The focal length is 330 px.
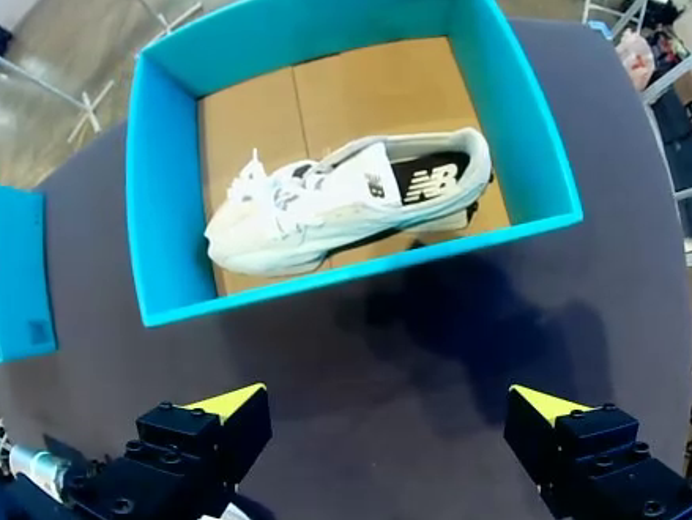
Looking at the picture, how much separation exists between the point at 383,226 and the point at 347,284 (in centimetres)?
11.0

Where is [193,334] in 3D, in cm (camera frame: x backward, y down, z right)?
(-38.8, 9.3, -19.9)

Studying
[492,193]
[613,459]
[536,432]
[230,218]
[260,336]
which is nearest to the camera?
[613,459]

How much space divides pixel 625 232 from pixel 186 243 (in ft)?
1.784

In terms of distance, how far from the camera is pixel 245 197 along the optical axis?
0.302 metres

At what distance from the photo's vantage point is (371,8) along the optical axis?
0.987ft

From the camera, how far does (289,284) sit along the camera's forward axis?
0.230 meters

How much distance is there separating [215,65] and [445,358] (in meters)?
0.450

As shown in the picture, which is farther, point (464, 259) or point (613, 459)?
point (464, 259)

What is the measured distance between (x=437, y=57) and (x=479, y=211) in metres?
0.215

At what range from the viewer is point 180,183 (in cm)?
34.3

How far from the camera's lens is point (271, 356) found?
1.225 ft

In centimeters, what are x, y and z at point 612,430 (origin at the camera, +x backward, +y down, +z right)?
(-5.7, 4.5, 6.9)

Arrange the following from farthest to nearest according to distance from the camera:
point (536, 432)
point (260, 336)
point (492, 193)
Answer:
point (260, 336), point (492, 193), point (536, 432)

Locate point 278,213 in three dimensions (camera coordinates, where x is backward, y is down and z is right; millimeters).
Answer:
(-284, -40, -59)

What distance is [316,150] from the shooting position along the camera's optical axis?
37.5 centimetres

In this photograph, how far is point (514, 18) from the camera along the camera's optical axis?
35.9 cm

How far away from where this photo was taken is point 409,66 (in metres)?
0.367

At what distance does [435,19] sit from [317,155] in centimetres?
23.3

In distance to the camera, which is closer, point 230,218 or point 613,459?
point 613,459

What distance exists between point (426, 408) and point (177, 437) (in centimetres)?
33.8

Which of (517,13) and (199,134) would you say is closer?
(199,134)

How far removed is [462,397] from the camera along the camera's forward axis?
0.344m
